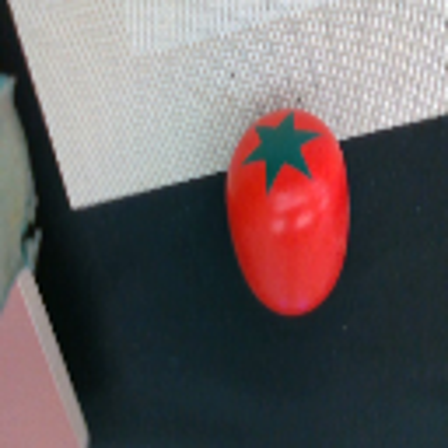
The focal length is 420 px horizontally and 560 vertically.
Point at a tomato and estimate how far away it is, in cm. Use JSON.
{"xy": [288, 211], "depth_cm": 16.1}
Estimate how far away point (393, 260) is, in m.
0.206
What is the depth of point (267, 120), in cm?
17.5
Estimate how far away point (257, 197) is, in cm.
16.6
